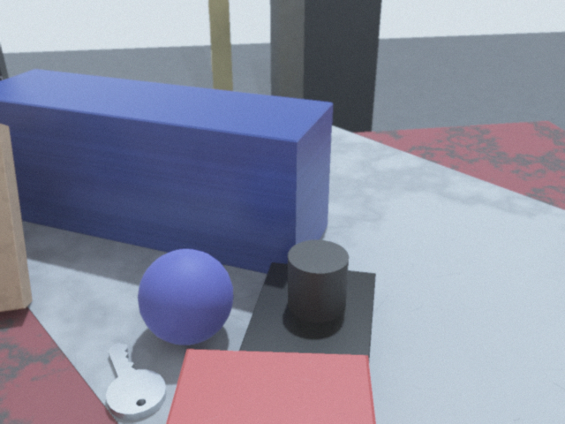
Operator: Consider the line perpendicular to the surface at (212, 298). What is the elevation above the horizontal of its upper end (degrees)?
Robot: 26°
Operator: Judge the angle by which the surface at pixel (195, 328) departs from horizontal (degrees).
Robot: 86°
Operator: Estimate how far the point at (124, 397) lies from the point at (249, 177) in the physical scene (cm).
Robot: 11.8 cm
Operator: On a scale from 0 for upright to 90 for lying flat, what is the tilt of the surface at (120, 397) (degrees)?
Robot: 90°
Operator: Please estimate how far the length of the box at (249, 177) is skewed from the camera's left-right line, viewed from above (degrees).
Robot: 20°
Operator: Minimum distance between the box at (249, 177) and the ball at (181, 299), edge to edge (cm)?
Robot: 3.5 cm
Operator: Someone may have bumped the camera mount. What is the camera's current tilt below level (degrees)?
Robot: 29°
